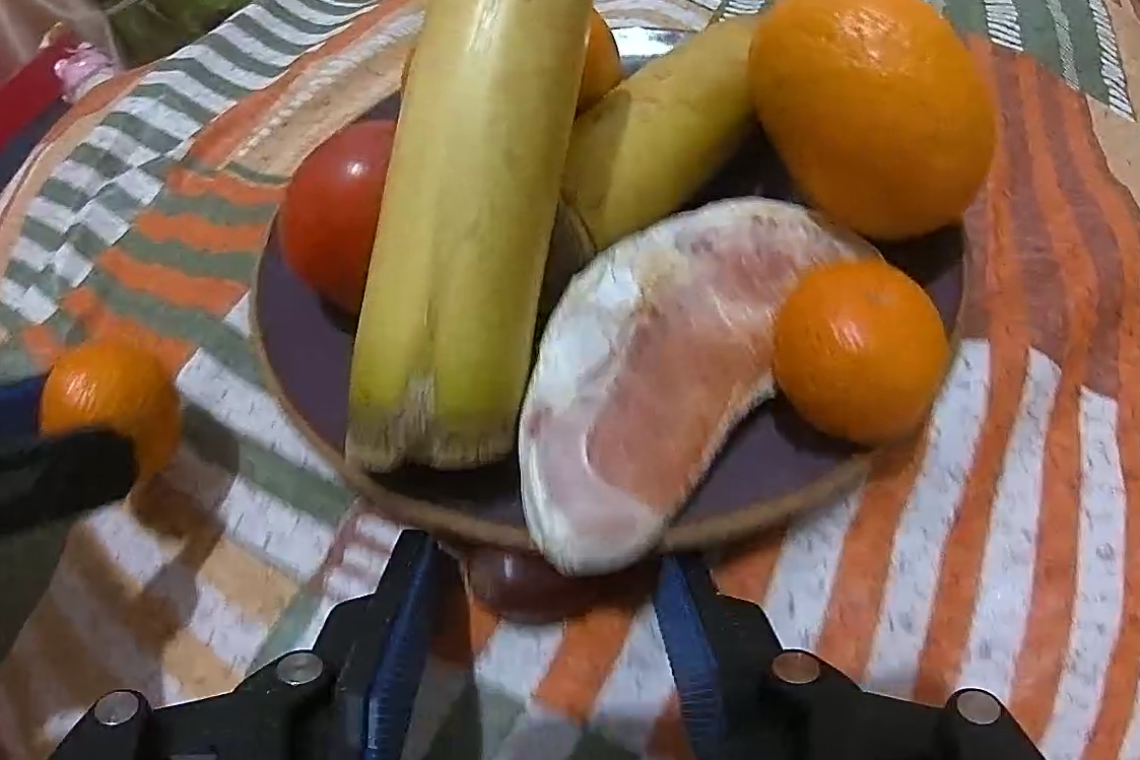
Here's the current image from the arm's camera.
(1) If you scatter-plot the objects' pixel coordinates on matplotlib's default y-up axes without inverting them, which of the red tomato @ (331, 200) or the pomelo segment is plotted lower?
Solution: the red tomato
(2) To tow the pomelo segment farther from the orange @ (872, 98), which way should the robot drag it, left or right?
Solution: left
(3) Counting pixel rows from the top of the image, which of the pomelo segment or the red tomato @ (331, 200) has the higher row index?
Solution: the pomelo segment
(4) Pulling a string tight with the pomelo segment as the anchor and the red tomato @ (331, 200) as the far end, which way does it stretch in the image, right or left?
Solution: left
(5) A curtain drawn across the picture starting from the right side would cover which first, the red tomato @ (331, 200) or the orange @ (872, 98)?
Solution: the orange
